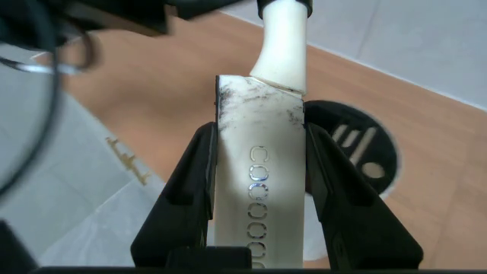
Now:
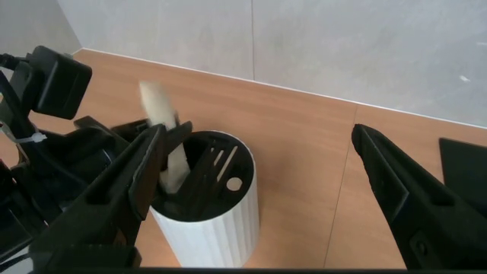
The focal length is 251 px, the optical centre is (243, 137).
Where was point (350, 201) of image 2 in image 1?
[468, 222]
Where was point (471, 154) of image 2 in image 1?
out of view
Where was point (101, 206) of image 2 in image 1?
on the gripper
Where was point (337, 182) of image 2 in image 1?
[451, 196]
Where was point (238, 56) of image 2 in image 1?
[347, 29]
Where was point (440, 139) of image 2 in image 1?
out of view
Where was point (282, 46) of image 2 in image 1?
[410, 25]
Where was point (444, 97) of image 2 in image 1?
out of view
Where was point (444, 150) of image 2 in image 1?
out of view
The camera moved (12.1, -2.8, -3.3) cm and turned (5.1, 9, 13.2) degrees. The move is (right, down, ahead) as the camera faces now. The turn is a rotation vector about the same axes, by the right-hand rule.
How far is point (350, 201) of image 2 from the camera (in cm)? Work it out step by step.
In image 1: (468, 222)
Lens distortion: small
Corrected for the turn = (468, 222) rotated by (-5.1, -9, -13.2) degrees = (423, 191)
Shift in x = 423 − 350 = 73 px
Pixels from centre = 423 − 243 = 180 px
Depth = (focal length × move right − pixels from centre × move ahead) ÷ shift = (251 × 12.1 − 180 × (-3.3)) ÷ 73 = (3037.1 − (-594)) ÷ 73 = 3631.1 ÷ 73 = 49.7 cm
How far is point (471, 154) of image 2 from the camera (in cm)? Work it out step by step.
In image 1: out of view, so can't triangulate
Depth ≈ 54.7 cm
